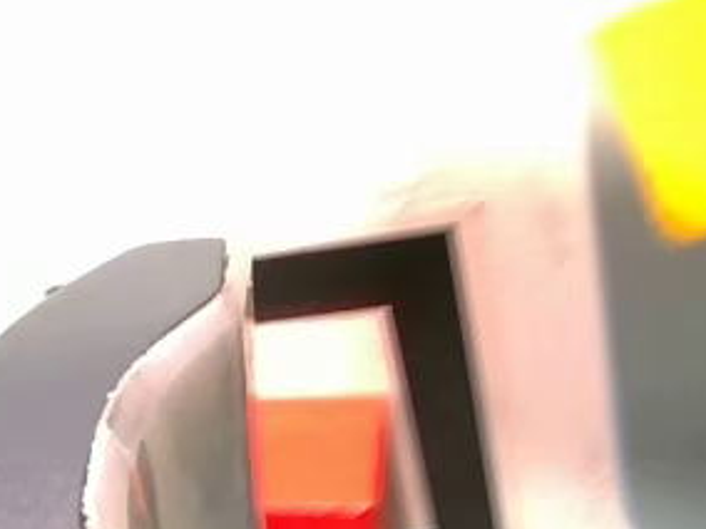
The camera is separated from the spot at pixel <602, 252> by 21.2 cm.
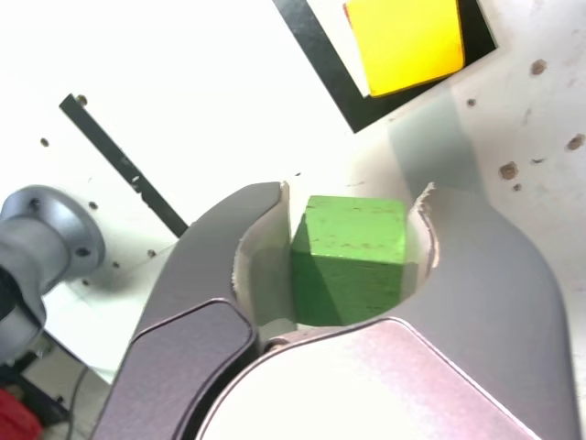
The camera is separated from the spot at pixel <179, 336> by 6.9 cm.
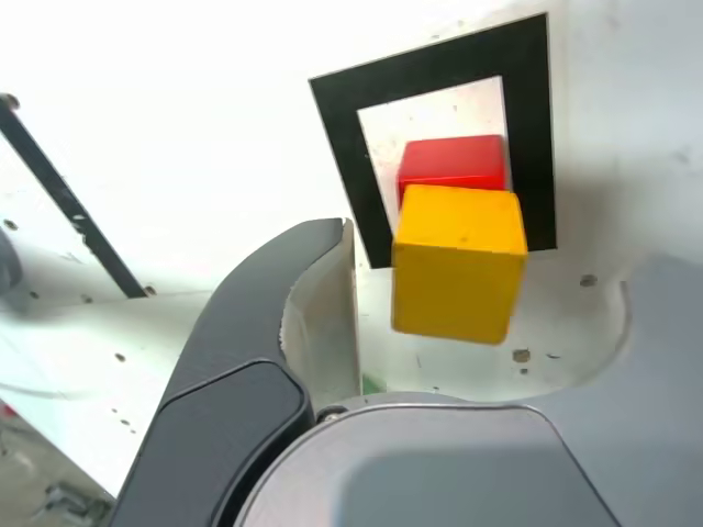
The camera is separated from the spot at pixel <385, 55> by 17.6 cm.
